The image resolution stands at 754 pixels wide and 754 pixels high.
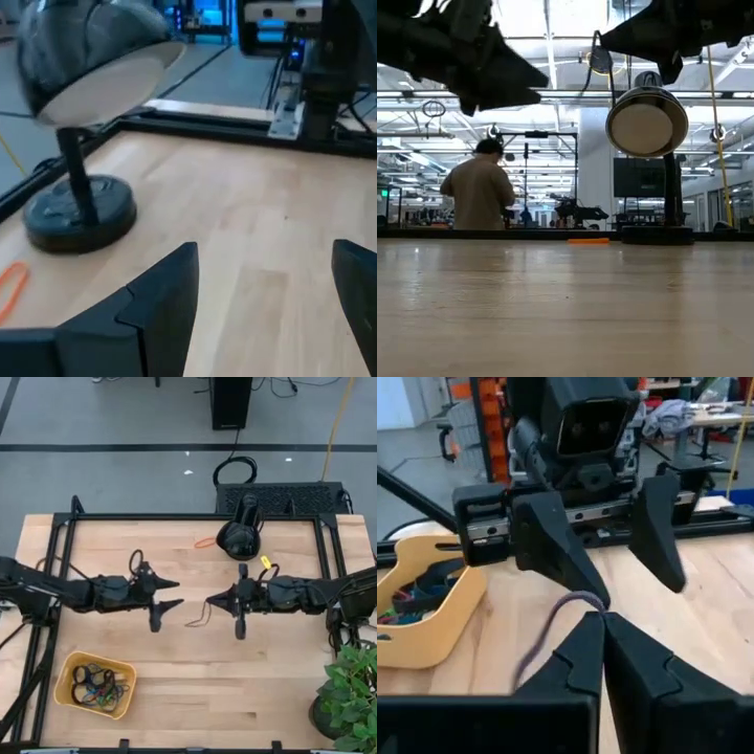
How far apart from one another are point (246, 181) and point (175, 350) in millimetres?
422

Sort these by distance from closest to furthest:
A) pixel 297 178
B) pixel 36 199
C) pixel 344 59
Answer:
1. pixel 344 59
2. pixel 36 199
3. pixel 297 178

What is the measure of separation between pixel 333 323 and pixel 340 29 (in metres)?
0.237

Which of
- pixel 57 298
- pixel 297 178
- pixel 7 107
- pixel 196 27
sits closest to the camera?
pixel 57 298

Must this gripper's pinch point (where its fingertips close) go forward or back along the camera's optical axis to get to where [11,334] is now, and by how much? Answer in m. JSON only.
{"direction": "back", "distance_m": 0.069}

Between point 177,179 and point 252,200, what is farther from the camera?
point 177,179

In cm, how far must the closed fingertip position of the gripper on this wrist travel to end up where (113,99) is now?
19.9

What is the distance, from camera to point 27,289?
35.1 centimetres

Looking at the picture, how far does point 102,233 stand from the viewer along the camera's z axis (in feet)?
1.263

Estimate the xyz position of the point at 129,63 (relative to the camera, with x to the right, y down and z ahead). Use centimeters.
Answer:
(-4.0, -8.7, 24.2)

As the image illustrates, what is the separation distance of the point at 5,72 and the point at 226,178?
4.697 metres

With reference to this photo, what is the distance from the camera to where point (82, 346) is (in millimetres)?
42

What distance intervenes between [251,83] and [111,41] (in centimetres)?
345.8

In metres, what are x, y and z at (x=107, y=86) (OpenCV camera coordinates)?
(-0.057, -0.073, 0.251)

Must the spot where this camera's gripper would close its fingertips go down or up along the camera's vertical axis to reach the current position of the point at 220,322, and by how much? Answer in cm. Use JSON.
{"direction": "down", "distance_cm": 9.8}

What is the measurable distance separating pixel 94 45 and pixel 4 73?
15.871ft

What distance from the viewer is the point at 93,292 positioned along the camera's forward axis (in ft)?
1.113

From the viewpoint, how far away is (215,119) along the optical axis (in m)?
0.650

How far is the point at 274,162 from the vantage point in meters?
0.531

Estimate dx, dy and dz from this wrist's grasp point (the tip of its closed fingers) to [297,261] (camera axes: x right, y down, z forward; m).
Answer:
(0.093, 0.058, 0.242)

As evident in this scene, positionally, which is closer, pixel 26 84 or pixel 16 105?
pixel 26 84

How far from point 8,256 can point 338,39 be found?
38.3 cm

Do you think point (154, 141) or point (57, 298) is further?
point (154, 141)

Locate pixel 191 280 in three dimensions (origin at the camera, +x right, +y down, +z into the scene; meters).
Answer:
(0.001, 0.025, 0.094)

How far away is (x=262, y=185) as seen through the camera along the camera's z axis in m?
0.479

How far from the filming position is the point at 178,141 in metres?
0.612

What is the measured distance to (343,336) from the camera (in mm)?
273
